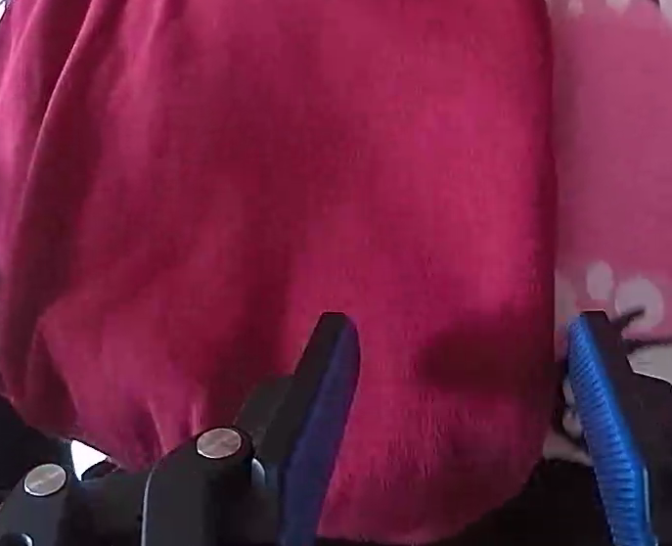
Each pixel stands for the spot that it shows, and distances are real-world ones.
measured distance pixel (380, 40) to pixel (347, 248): 6.2cm
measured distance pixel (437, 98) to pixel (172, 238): 9.7cm
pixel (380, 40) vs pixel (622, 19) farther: pixel (380, 40)
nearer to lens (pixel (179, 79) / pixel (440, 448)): pixel (440, 448)
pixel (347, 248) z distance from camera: 16.0cm
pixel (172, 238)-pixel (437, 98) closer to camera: pixel (437, 98)
